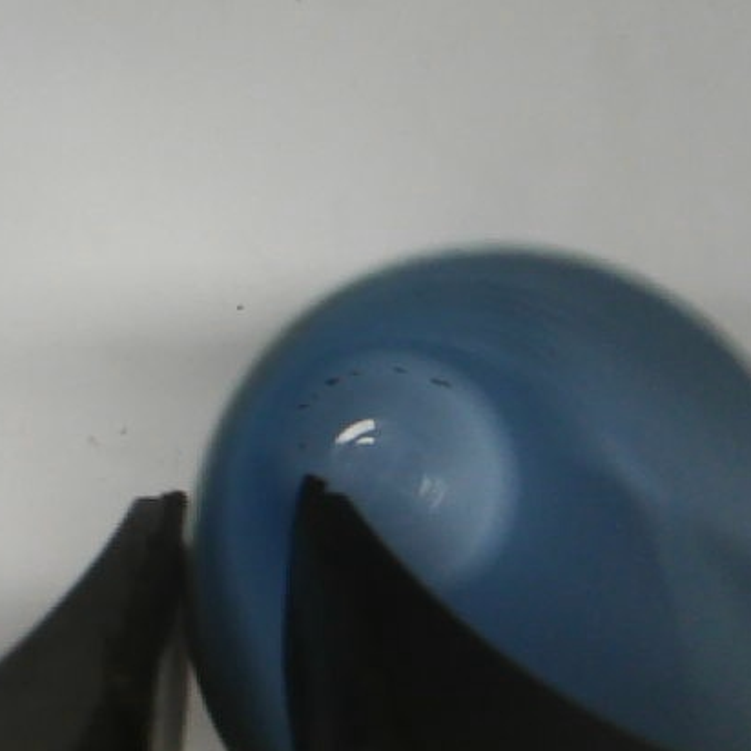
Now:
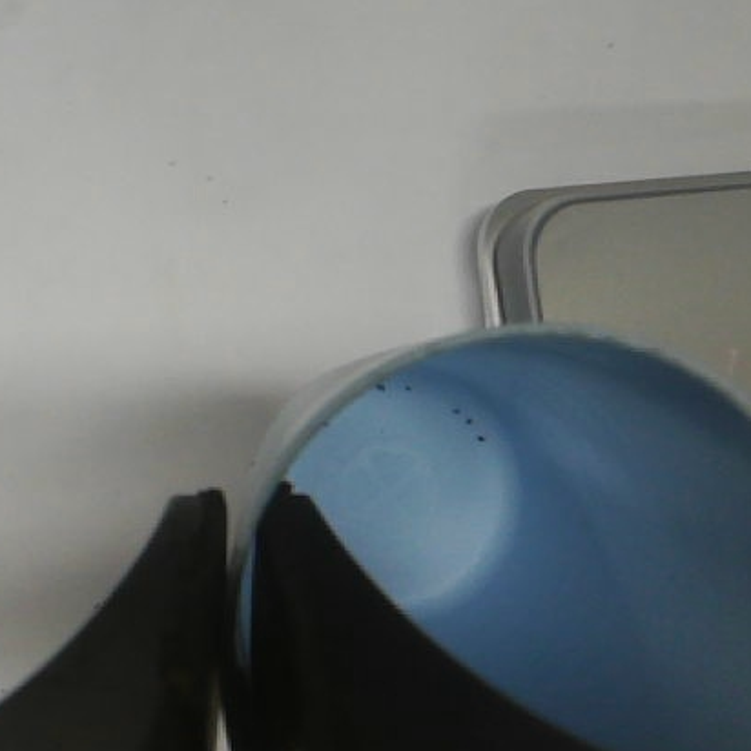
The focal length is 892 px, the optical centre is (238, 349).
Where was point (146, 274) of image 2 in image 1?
[599, 56]
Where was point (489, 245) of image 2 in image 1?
out of view
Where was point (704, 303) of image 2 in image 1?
out of view
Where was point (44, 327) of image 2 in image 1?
[441, 131]
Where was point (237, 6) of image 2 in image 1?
out of view
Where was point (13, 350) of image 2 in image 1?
[395, 164]
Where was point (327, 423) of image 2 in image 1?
moved
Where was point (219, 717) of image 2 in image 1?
on the gripper
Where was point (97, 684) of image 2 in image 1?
on the gripper
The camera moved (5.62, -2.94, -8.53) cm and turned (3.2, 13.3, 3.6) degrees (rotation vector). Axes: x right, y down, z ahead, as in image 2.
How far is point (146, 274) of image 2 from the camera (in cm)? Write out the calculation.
Match in image 1: (599, 56)
Lens distortion: small
Without the rotation = (599, 56) rotated by (-3.2, -13.3, -3.6) degrees = (356, 112)
Disparity in x = 356 - 146 = 210 px
Pixels from centre = 356 - 238 = 118 px
Depth = (focal length * move right - pixels from centre * move ahead) / disparity = (892 * 5.62 - 118 * (-8.53)) / 210 = (5013.04 - (-1006.54)) / 210 = 6019.58 / 210 = 28.7 cm
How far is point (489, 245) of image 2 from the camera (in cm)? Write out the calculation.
Match in image 1: out of view, so can't triangulate
Depth by eye: about 30.0 cm
